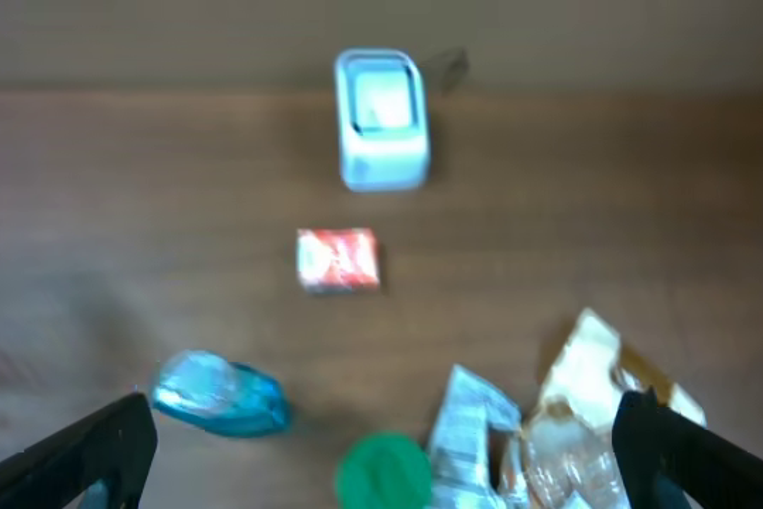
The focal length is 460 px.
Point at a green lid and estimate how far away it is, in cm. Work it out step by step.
Position in the image: (383, 474)
Opposite edges: (336, 470), (430, 470)
Apparent size = 430 - 336 = 94 px
Real size ≈ 6.6 cm
Distance from the camera = focal length × real size / apparent size = 460 × 6.6 / 94 = 32.3 cm
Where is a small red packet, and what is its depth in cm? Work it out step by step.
Position in the image: (339, 262)
Opposite edges: (296, 261), (379, 261)
Apparent size = 379 - 296 = 83 px
Real size ≈ 8.0 cm
Distance from the camera = focal length × real size / apparent size = 460 × 8.0 / 83 = 44.3 cm
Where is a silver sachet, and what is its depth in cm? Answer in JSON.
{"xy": [478, 430], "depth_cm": 38.5}
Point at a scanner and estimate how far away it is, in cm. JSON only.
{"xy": [382, 116], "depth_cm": 47.6}
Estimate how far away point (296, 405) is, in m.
0.409
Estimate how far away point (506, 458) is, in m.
0.385
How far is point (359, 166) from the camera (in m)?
0.480
